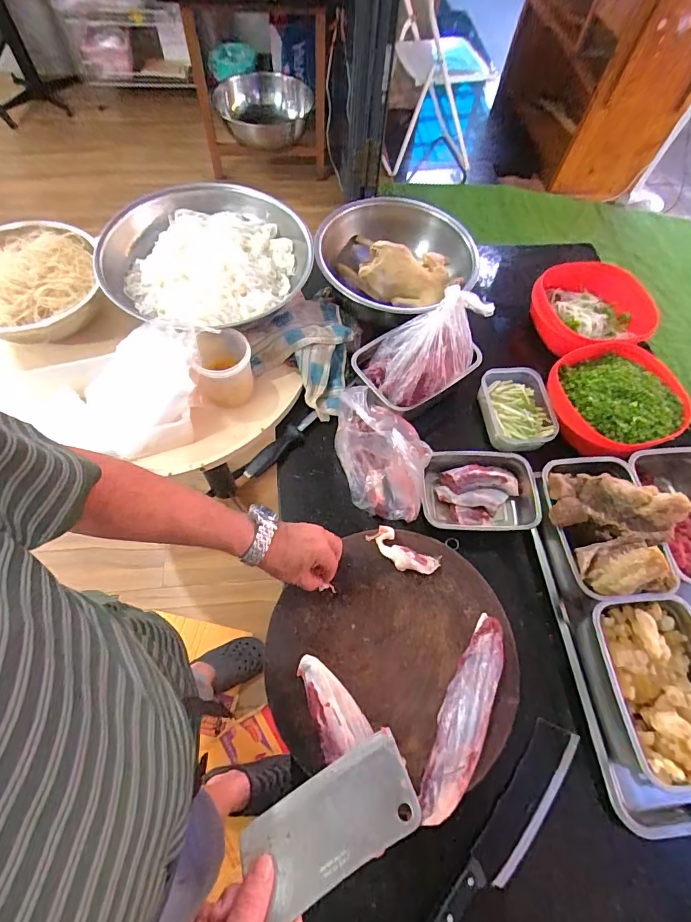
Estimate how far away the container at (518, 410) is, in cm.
77.6
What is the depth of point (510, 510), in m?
0.67
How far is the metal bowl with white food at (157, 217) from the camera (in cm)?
76.3
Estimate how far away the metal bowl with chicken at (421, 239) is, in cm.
86.1
